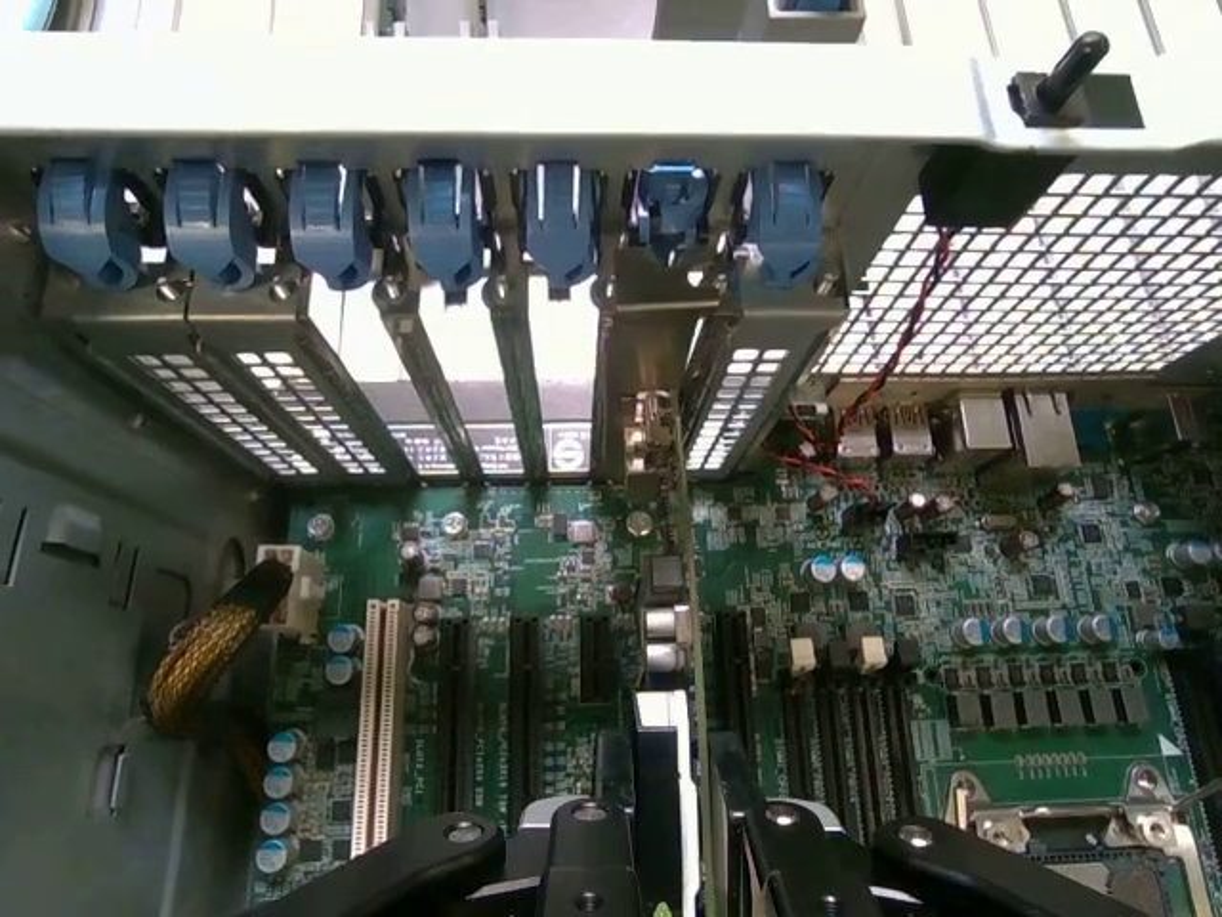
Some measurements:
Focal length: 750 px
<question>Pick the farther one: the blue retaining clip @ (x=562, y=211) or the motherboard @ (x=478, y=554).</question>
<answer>motherboard</answer>
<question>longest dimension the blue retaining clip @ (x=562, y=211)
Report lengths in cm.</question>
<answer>2.4</answer>
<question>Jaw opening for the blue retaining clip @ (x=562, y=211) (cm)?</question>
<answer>1.2</answer>
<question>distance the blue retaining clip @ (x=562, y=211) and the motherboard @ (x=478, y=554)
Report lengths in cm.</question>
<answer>13.3</answer>
